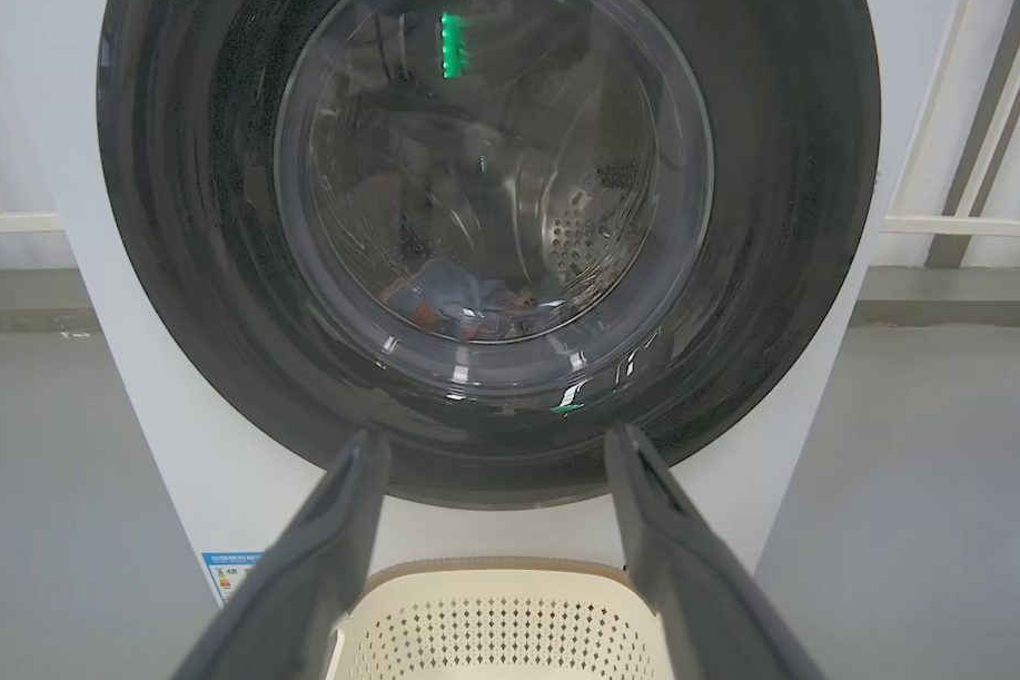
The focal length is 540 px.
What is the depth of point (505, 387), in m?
0.430
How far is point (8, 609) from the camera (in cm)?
57.6
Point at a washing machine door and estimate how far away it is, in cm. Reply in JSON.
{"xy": [780, 181], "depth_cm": 33.0}
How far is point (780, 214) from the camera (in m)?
0.340
